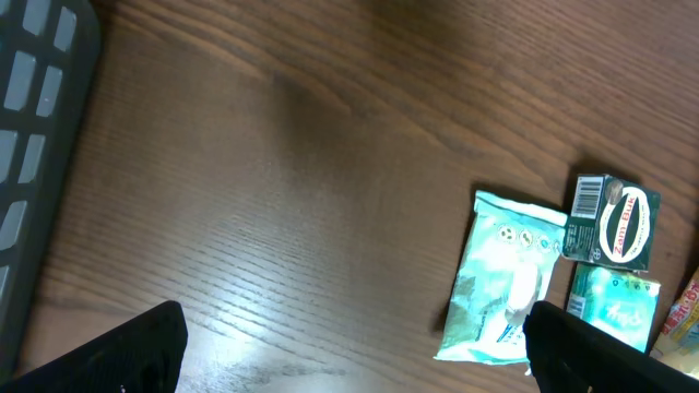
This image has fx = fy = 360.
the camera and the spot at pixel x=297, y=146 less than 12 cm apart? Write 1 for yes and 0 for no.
0

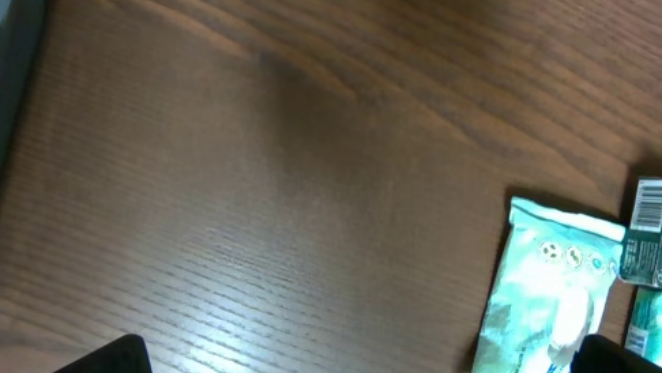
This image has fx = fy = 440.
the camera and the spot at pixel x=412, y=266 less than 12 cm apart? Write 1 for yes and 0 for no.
0

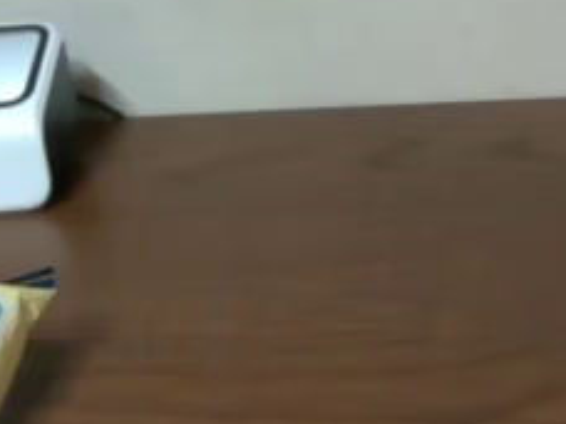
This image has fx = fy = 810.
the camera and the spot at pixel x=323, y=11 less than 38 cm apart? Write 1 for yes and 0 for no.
0

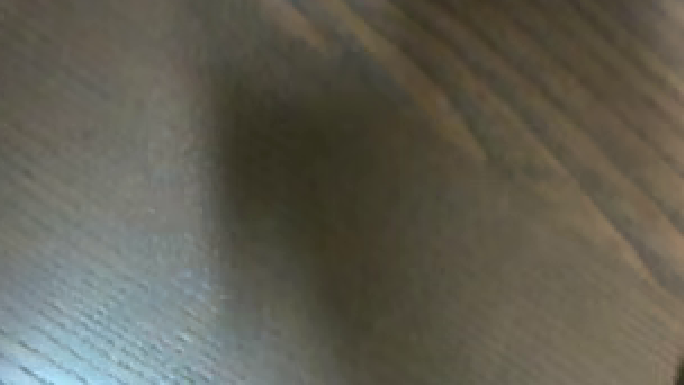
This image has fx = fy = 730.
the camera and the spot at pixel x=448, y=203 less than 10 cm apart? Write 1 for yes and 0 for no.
0

